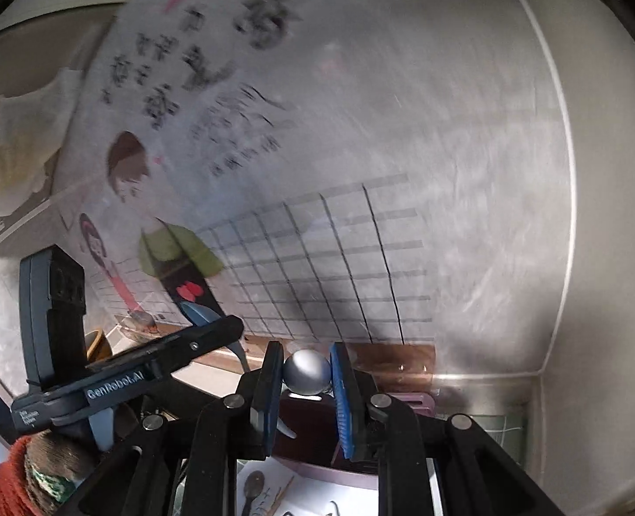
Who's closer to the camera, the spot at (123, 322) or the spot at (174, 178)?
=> spot at (174, 178)
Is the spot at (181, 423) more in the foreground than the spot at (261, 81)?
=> Yes
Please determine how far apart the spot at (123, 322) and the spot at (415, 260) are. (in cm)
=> 107.6
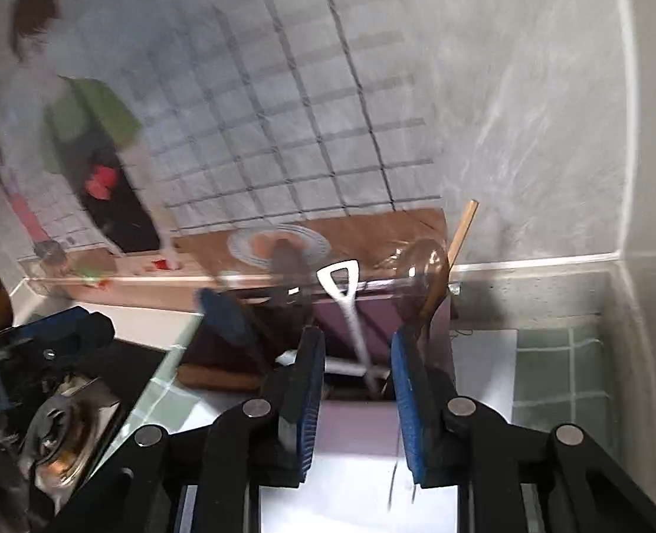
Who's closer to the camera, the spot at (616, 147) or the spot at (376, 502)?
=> spot at (616, 147)
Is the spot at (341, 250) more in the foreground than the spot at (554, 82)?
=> No
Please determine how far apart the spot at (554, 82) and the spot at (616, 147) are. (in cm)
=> 6.7
